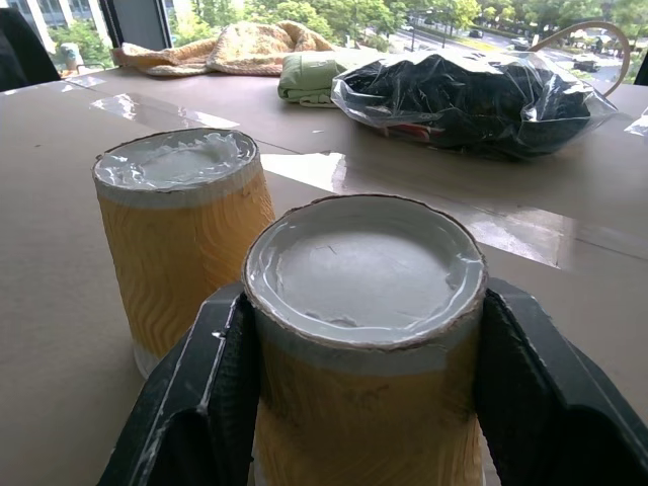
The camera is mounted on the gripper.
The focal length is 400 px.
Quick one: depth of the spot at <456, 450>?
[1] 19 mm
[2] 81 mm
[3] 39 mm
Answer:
[2]
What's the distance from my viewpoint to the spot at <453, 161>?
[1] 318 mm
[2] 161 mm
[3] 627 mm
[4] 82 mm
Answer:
[1]
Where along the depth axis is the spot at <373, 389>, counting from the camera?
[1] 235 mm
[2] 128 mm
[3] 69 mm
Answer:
[3]
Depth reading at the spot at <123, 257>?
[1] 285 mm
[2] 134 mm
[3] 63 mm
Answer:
[2]
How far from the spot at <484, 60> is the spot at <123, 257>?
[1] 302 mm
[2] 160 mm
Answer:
[1]
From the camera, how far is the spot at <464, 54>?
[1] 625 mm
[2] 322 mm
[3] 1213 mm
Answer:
[2]
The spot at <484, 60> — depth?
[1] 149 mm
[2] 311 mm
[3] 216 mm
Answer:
[2]
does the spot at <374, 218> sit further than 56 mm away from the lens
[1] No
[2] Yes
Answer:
[2]
